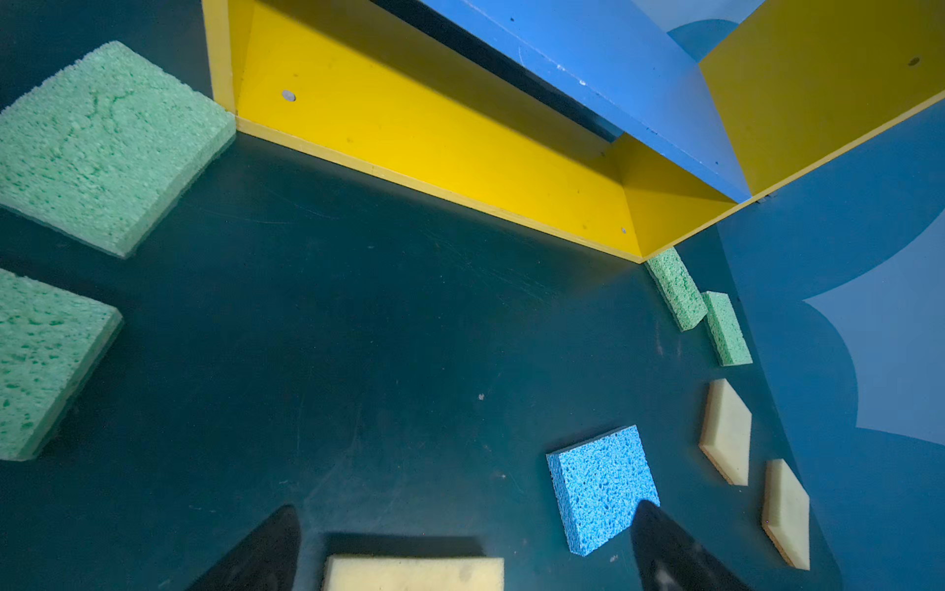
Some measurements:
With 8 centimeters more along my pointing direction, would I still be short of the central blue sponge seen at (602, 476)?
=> yes
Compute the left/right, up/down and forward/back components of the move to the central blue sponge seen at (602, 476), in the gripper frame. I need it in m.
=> right: 0.128 meters, down: 0.163 meters and forward: 0.148 meters
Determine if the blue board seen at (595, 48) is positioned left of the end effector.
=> no
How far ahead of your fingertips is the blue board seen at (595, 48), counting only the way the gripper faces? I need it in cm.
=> ~25.6 centimeters
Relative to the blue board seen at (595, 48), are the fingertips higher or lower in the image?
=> lower
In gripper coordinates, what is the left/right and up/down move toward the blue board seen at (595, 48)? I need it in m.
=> right: 0.106 meters and up: 0.151 meters
